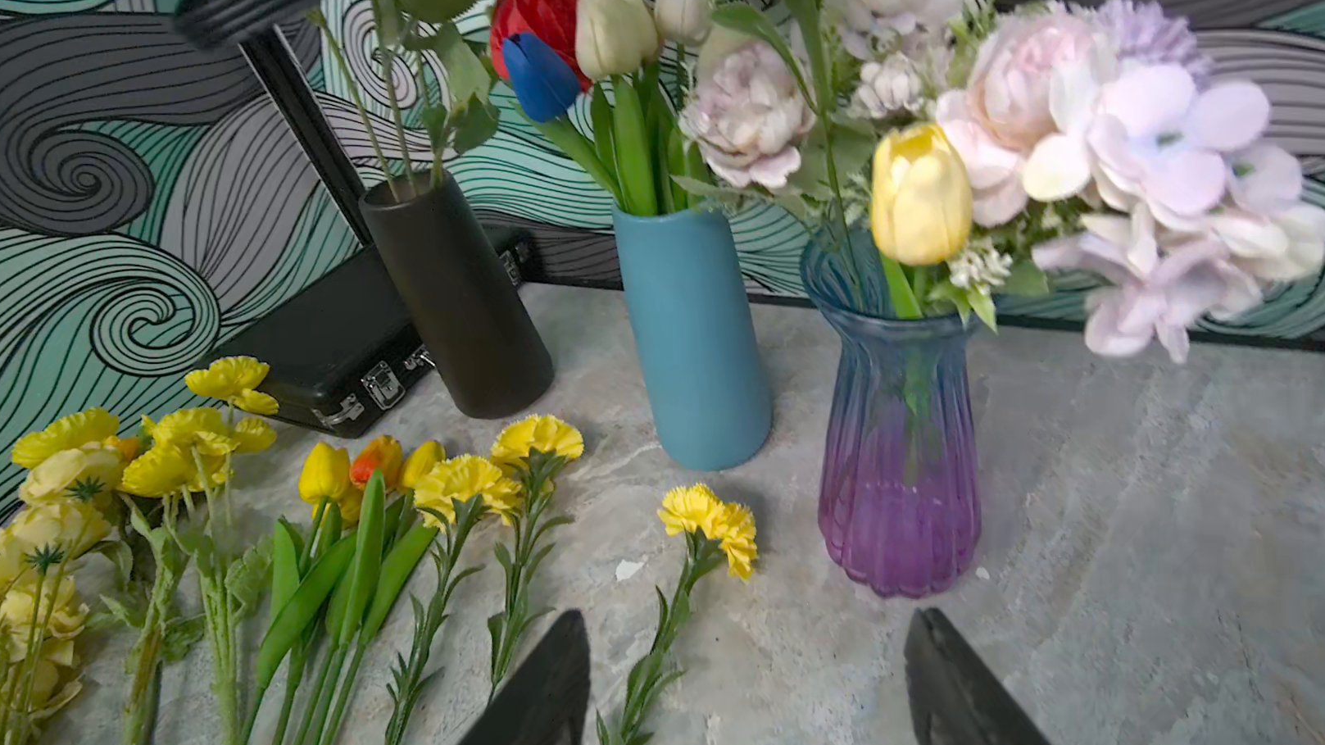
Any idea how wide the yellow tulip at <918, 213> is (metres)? 0.030 m
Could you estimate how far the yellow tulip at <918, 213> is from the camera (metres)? 0.171 m
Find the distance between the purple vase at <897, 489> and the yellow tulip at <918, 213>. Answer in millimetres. 186 mm
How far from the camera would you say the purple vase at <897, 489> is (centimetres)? 31.0 cm
